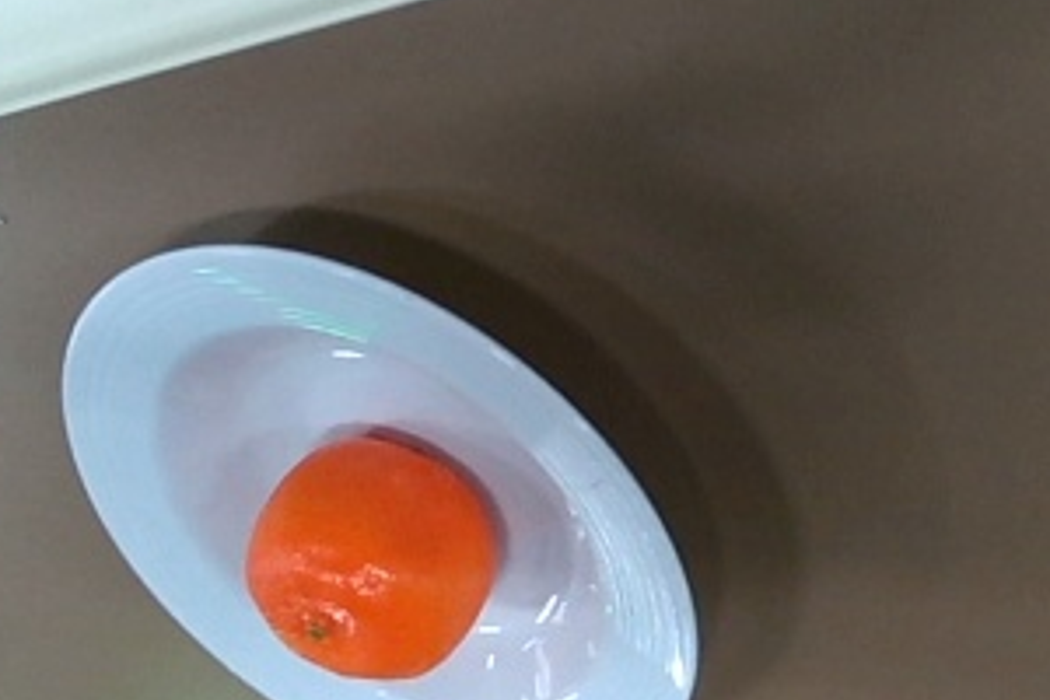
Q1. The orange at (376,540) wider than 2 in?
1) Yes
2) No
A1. 1

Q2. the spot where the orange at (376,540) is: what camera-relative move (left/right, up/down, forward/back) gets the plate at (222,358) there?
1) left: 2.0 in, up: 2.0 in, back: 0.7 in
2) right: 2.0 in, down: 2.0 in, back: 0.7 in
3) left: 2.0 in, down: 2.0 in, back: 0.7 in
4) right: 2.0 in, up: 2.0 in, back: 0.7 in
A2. 2

